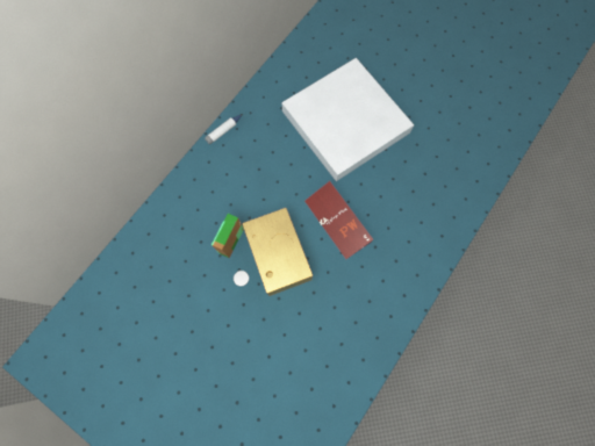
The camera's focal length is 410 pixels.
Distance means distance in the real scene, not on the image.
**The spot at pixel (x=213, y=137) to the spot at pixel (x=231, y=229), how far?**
Around 20.8 centimeters.

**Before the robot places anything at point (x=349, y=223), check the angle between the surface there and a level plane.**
Around 23 deg.

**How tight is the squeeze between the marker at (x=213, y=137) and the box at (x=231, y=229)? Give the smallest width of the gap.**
Around 16.4 centimeters.

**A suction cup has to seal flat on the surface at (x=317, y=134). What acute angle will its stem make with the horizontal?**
Around 90 deg.

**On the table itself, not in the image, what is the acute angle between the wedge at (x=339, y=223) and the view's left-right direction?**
Around 56 deg.

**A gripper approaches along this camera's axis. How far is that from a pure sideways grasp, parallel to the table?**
Around 74 deg.

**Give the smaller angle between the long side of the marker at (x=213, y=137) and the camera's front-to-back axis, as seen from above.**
Around 49 deg.

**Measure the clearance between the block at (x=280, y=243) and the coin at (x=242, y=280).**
Around 2.2 centimeters.

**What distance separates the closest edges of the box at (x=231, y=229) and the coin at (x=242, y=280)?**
Around 2.8 centimeters.

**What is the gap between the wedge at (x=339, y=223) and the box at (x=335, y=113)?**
Around 1.6 centimeters.

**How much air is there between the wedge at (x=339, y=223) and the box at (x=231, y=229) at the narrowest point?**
Around 12.0 centimeters.

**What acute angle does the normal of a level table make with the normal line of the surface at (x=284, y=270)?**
Around 0 deg.

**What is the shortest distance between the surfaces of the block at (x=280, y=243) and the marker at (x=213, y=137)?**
Around 18.1 centimeters.

